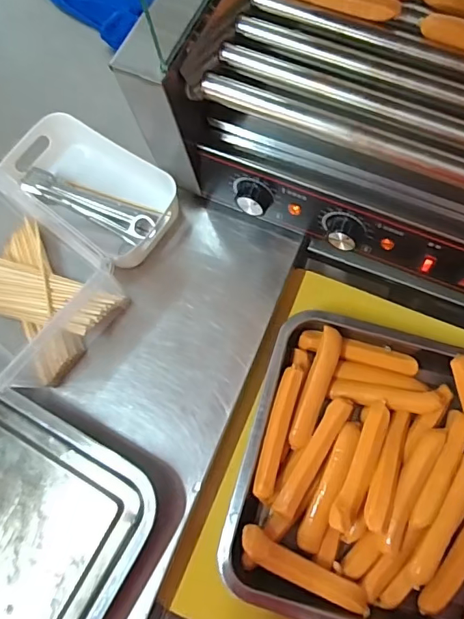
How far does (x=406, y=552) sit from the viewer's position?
0.50 meters

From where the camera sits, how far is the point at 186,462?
0.54 metres

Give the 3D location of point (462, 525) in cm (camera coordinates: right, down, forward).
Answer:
(24.7, 22.8, 51.2)

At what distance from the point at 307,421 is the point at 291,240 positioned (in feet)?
0.71

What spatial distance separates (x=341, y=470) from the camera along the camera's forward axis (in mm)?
524

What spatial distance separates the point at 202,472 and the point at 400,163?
0.38 m

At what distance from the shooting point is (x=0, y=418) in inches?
22.62

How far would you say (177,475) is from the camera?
1.779 feet

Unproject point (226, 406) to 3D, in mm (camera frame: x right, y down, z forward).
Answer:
(-3, 107, 557)

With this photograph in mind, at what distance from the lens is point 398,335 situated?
563 millimetres

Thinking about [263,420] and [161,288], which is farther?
[161,288]

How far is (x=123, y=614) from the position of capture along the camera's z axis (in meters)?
0.51

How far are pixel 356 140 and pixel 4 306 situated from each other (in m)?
0.46

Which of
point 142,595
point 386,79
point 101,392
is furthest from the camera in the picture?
point 101,392

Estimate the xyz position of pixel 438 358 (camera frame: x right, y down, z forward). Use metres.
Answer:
(0.246, 0.056, 0.553)

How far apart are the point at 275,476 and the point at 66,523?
22.2 centimetres

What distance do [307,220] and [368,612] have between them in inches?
16.92

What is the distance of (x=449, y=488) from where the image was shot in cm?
50.6

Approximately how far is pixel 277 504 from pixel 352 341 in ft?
0.64

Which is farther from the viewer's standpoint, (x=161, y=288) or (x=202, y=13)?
(x=161, y=288)

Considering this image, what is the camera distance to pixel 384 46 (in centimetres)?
44.0

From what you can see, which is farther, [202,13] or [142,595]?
[142,595]

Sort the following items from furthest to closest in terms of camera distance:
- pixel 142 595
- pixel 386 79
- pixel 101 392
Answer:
pixel 101 392
pixel 142 595
pixel 386 79
